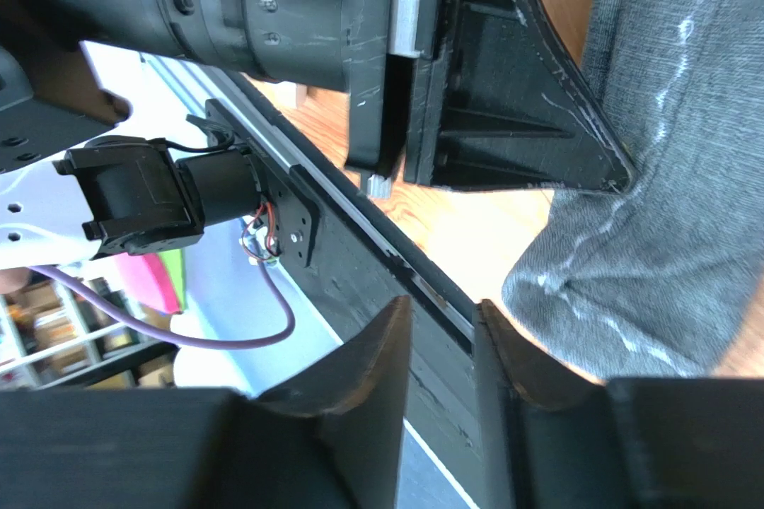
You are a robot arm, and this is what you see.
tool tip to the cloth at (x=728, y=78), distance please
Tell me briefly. Measured from the fingertips, the cloth at (x=728, y=78) is 115 millimeters away.
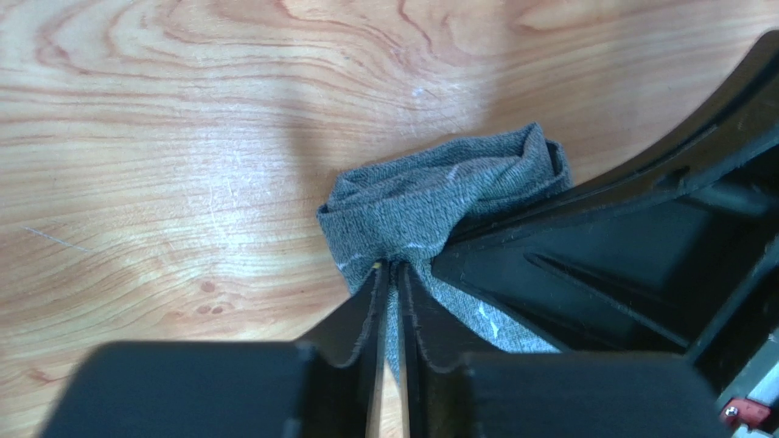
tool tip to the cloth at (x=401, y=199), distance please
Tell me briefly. Measured from the fingertips, the cloth at (x=401, y=199) is 31 millimeters away.
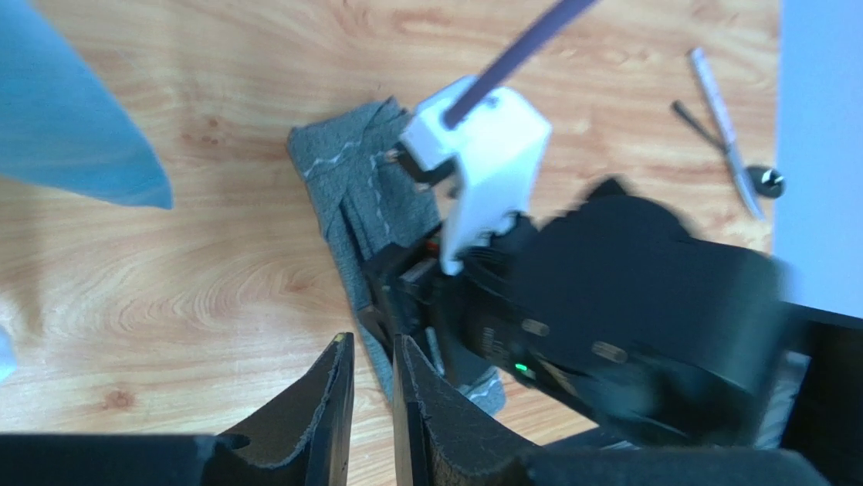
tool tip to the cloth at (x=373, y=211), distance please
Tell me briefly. Measured from the fingertips, the cloth at (x=373, y=211) is 205 millimeters away.
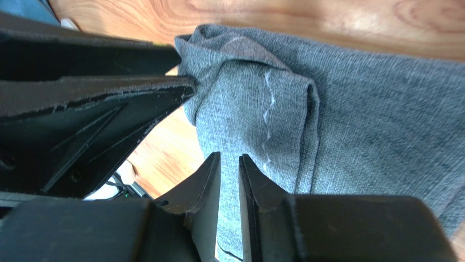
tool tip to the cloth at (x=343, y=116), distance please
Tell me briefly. Measured from the fingertips, the cloth at (x=343, y=116) is 71 millimeters away.
